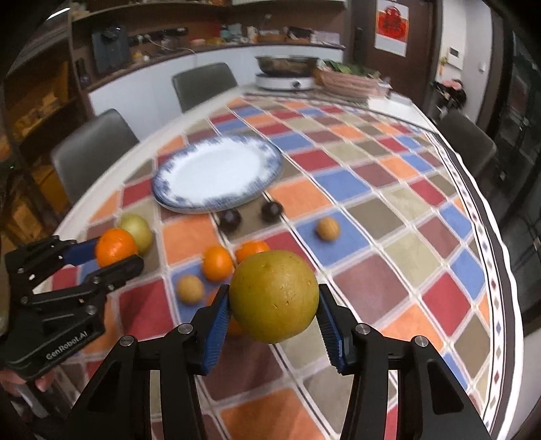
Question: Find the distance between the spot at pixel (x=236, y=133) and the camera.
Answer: 16.5 in

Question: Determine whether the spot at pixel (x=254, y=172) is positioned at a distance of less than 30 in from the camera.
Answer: yes

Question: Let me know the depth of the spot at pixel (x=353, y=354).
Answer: 2.5 in

